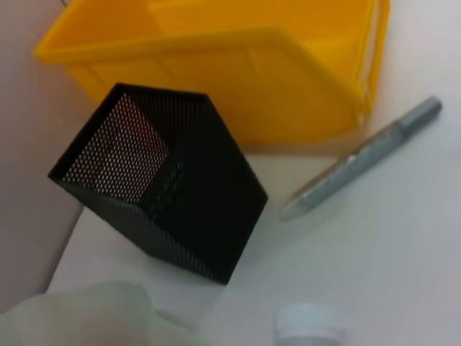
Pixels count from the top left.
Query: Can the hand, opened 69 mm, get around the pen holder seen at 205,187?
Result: No.
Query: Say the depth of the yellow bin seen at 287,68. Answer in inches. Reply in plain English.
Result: Seen from the camera, the yellow bin seen at 287,68 lies at a depth of 10.1 in.
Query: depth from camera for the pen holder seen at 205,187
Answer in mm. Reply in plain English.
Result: Relative to the camera, the pen holder seen at 205,187 sits at a depth of 248 mm.
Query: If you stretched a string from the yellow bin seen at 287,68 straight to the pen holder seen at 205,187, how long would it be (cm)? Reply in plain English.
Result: Measured in 3D, the distance from the yellow bin seen at 287,68 to the pen holder seen at 205,187 is 8.4 cm.
